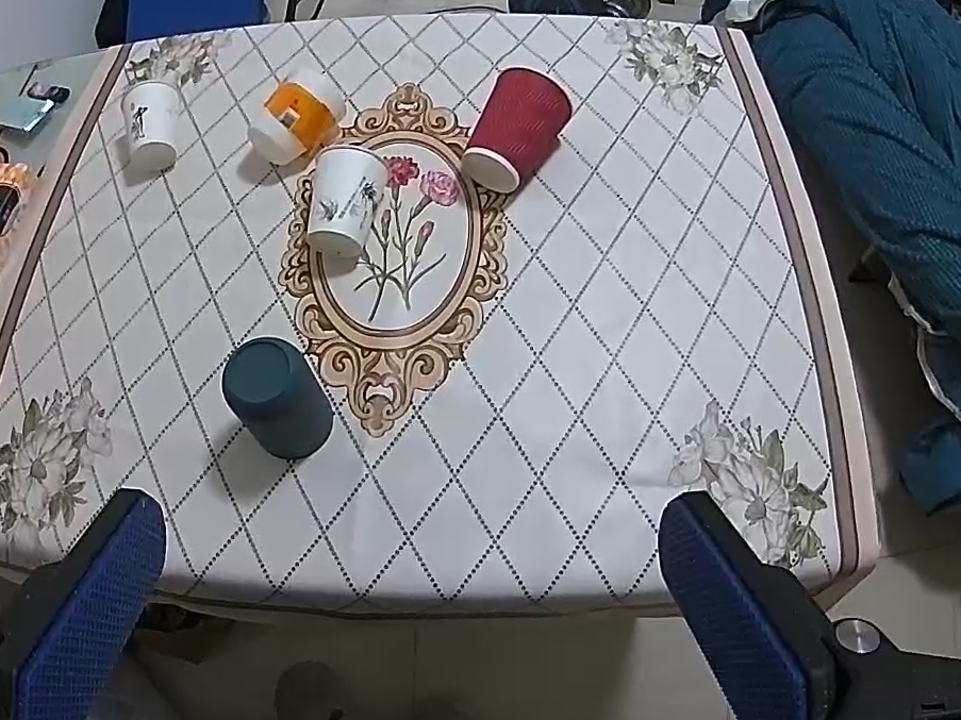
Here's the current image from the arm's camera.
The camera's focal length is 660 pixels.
the dark teal cup at (277, 397) aperture needed ... 6.6 centimetres
closer one (the dark teal cup at (277, 397), the white flowered cup at (343, 202)) ... the dark teal cup
real length of the white flowered cup at (343, 202) ... 11.1 centimetres
the patterned tablecloth at (628, 338) z distance from camera ... 56.7 centimetres
width (the red ribbed cup at (516, 126)) ... 8.1 centimetres
